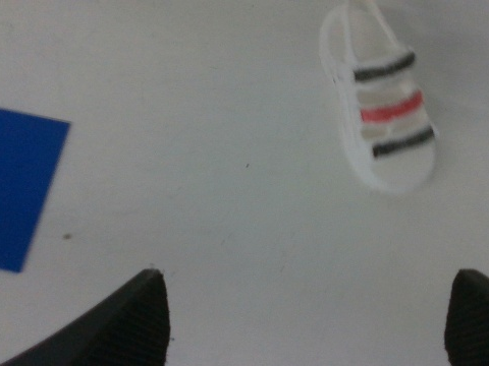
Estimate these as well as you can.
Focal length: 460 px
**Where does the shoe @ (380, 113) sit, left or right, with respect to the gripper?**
right

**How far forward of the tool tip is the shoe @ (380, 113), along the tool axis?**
about 0.18 m

